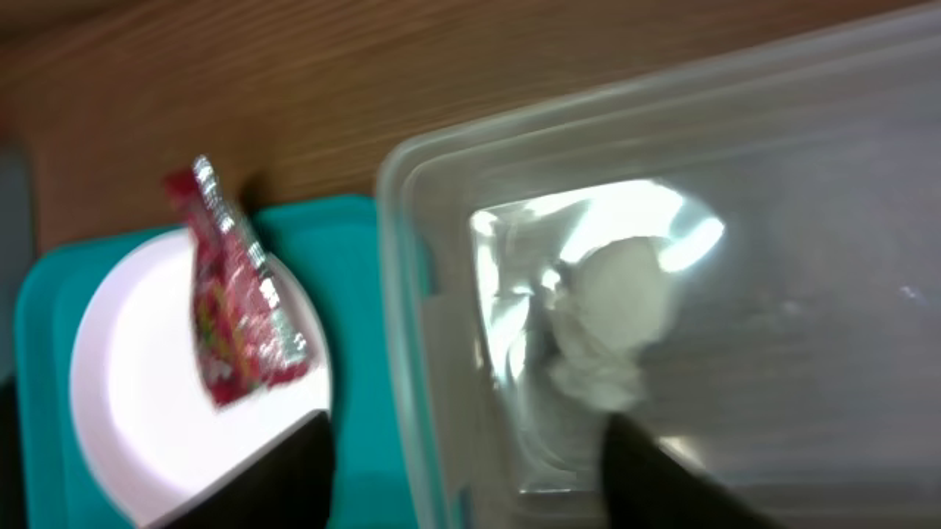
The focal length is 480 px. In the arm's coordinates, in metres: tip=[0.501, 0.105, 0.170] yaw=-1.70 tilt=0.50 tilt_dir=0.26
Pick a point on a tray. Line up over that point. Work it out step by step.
Tray: pixel (318, 234)
Where the gripper would land: (531, 336)
Error right in the image ~ -0.132 m
Error up in the image ~ 0.059 m
Image right, in the arm's axes = (cos(yaw), sin(yaw)) = (cos(-1.70), sin(-1.70)) = (-0.129, -0.992)
Image up, in the arm's axes = (-sin(yaw), cos(yaw)) = (0.992, -0.129)
Move = error right * image right + error up * image up = -0.132 * (-0.129, -0.992) + 0.059 * (0.992, -0.129) = (0.076, 0.123) m
Target = tip + move = (0.501, 0.105) + (0.076, 0.123) = (0.577, 0.228) m
Distance to move = sqrt(0.076**2 + 0.123**2) = 0.145 m
Already lined up (within 0.02 m)? 0.145 >= 0.02, so no
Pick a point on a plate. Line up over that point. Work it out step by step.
Plate: pixel (165, 445)
Where the gripper would land: (531, 336)
Error right in the image ~ -0.237 m
Error up in the image ~ -0.079 m
Image right, in the arm's axes = (cos(yaw), sin(yaw)) = (cos(-1.70), sin(-1.70)) = (-0.129, -0.992)
Image up, in the arm's axes = (-sin(yaw), cos(yaw)) = (0.992, -0.129)
Move = error right * image right + error up * image up = -0.237 * (-0.129, -0.992) + (-0.079) * (0.992, -0.129) = (-0.048, 0.245) m
Target = tip + move = (0.501, 0.105) + (-0.048, 0.245) = (0.453, 0.350) m
Distance to move = sqrt((-0.048)**2 + 0.245**2) = 0.250 m
Already lined up (within 0.02 m)? 0.250 >= 0.02, so no
